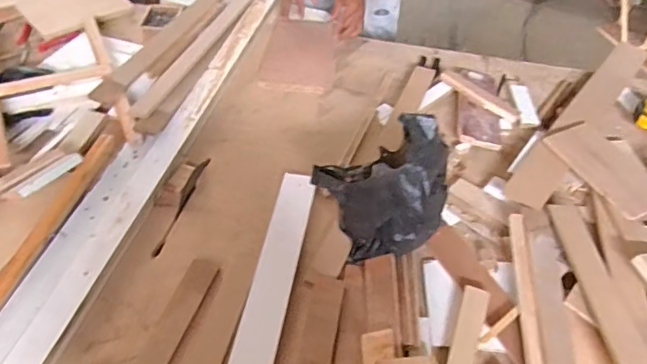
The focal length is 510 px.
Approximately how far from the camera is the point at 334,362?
746 millimetres

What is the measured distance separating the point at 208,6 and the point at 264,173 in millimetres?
627

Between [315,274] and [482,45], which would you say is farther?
[482,45]

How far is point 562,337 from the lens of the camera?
0.728m

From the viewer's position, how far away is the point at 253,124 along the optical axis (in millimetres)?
1109

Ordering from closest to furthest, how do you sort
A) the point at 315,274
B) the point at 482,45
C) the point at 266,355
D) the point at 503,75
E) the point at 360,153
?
1. the point at 266,355
2. the point at 315,274
3. the point at 360,153
4. the point at 503,75
5. the point at 482,45

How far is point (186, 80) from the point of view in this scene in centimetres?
113.8

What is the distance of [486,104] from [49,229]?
0.889 m

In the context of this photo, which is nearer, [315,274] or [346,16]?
[315,274]

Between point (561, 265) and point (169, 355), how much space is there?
0.635m

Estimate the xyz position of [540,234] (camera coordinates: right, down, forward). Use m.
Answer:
(0.354, 0.086, 0.829)

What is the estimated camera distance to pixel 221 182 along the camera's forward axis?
1002mm

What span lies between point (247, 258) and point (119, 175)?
317mm

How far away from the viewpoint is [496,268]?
0.840m

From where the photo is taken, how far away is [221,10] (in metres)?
1.368

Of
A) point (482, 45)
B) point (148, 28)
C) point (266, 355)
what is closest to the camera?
point (266, 355)

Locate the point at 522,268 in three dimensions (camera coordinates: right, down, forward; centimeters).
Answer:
(31.4, 13.6, 79.8)

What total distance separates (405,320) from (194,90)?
0.687 meters

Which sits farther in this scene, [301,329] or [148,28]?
[148,28]

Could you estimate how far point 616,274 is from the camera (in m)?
0.796

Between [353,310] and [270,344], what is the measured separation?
5.44 inches

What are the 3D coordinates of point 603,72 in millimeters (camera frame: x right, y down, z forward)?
(643, -251, 1162)

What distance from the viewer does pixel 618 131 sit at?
106.0cm
